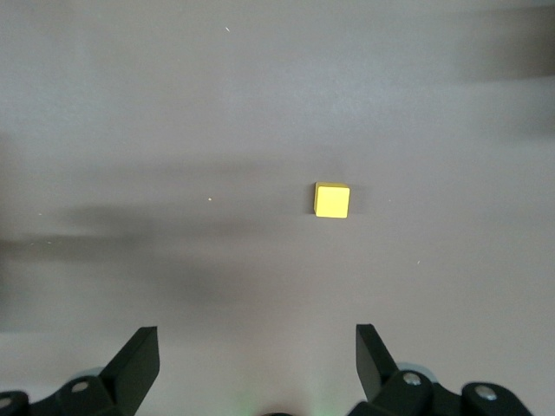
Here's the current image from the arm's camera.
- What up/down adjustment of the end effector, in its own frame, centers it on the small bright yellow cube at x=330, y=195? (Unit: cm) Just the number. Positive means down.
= -3.9
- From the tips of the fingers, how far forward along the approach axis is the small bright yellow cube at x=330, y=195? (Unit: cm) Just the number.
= 37.6
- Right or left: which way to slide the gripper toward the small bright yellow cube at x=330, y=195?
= right
